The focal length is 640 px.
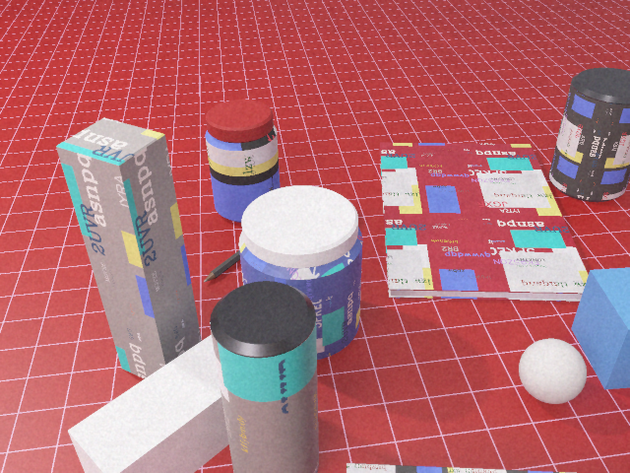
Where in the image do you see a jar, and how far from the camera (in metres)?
(308, 255), 0.405 metres

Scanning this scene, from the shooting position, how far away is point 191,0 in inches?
45.20

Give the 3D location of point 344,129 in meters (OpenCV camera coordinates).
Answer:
(0.034, -0.125, 0.750)

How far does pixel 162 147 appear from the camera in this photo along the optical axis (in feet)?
1.19

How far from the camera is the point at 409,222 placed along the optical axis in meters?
0.58

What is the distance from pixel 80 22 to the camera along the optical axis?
106.5cm

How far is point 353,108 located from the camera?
31.21 inches

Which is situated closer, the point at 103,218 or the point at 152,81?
the point at 103,218

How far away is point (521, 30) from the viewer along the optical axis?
100.3cm

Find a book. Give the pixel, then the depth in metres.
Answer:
(474, 225), 0.580 metres

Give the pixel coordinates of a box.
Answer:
(133, 240)

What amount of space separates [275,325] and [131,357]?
18.0 centimetres

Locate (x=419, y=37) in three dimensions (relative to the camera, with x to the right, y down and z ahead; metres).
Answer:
(0.161, -0.305, 0.982)

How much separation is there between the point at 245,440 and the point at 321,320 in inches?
4.53

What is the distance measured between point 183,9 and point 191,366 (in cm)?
86.5

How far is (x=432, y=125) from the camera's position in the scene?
2.475 ft

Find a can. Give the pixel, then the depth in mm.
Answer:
(268, 376), 308 mm

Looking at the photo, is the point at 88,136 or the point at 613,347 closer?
the point at 88,136

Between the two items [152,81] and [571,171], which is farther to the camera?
[152,81]

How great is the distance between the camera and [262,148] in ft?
1.83

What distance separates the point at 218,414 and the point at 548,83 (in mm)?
662
